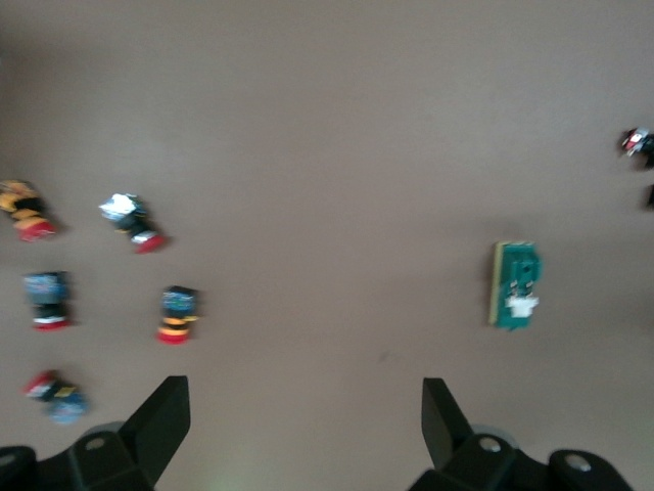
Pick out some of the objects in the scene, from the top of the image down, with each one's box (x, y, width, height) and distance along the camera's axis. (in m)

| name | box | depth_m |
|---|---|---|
| small colorful toy figure | [0, 180, 55, 62] | 0.496 |
| small colorful toy figure | [99, 193, 67, 61] | 0.506 |
| small colorful toy figure | [489, 241, 53, 89] | 0.528 |
| small colorful toy figure | [25, 271, 44, 59] | 0.518 |
| small colorful toy figure | [157, 285, 41, 59] | 0.525 |
| small colorful toy figure | [24, 370, 64, 55] | 0.546 |

